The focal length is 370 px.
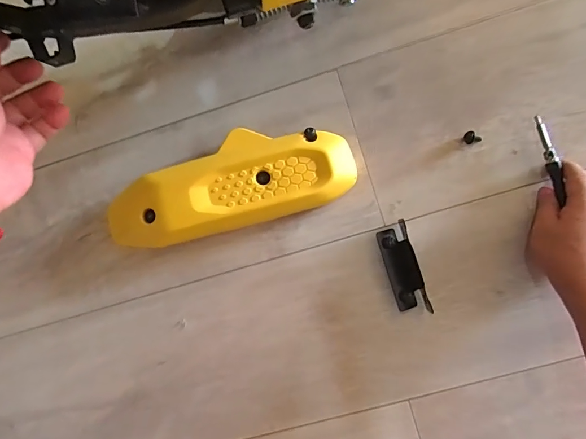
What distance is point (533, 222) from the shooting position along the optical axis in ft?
1.345

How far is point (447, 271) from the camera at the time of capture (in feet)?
1.419

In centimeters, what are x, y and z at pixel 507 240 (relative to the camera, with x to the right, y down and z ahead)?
(24.2, 2.4, 42.0)

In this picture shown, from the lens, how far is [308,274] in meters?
0.447

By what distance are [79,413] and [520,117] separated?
0.638 m

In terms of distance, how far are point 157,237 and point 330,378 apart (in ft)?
0.858

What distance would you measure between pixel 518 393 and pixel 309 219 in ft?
1.017

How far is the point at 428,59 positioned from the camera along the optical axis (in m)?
0.430

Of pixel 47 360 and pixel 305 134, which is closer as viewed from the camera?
pixel 305 134

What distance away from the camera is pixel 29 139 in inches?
11.15

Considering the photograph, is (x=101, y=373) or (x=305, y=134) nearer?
(x=305, y=134)

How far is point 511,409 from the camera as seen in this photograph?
1.401ft

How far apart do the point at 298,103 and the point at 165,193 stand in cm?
19.0

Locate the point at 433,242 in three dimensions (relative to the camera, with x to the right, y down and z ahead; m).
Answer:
(0.164, 0.027, 0.434)

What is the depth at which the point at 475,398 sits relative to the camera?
431 mm

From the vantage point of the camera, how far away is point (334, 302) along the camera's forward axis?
441mm

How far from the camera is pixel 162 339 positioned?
1.515ft

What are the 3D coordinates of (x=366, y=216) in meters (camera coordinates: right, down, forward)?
(0.086, -0.004, 0.441)

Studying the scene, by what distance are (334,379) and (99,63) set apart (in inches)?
18.92

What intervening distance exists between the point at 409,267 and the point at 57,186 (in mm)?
447
